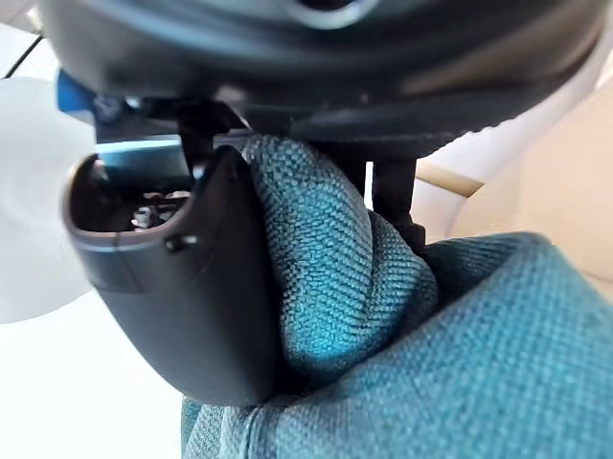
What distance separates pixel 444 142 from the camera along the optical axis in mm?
66

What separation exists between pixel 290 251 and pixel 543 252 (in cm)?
6.0

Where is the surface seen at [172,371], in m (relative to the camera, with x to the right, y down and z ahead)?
(-0.032, 0.031, 0.065)

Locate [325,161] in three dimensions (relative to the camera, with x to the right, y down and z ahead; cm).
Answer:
(0.3, -1.6, 6.3)

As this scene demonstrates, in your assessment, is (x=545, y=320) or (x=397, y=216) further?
(x=397, y=216)

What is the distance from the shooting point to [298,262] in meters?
0.063

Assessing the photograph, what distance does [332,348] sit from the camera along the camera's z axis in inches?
2.60

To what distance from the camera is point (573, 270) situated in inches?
2.63

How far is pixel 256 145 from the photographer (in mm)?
61

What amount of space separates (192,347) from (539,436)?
6.8 cm

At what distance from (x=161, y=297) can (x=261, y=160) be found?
0.033 m

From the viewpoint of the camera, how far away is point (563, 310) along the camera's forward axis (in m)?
0.061

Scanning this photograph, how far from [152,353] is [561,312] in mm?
88

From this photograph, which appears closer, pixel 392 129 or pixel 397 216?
pixel 392 129

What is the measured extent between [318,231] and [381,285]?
0.020 metres

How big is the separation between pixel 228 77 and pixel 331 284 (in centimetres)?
4.3

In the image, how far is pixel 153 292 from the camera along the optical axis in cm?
5.2

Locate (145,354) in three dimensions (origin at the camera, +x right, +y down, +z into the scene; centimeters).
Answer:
(-3.7, 2.7, 6.4)

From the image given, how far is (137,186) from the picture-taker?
0.183 ft

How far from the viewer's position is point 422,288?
7.2cm

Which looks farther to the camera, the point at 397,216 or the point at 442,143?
the point at 397,216
